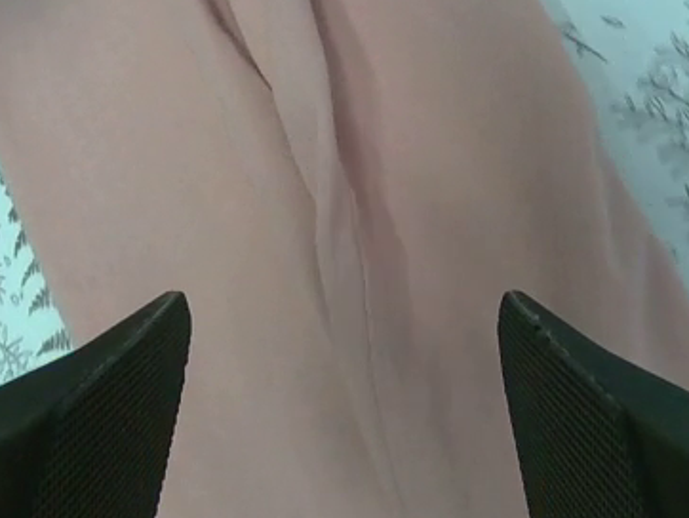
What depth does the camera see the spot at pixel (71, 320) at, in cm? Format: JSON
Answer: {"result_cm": 29.9}
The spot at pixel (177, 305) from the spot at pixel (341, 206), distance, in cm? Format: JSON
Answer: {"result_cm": 11.0}
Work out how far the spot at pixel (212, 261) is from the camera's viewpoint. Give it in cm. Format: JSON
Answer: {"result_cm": 26.8}
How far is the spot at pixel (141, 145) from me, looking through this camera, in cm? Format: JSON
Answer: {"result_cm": 28.2}
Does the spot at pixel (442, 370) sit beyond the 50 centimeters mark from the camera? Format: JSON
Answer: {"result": false}
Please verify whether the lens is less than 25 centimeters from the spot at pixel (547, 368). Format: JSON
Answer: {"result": true}
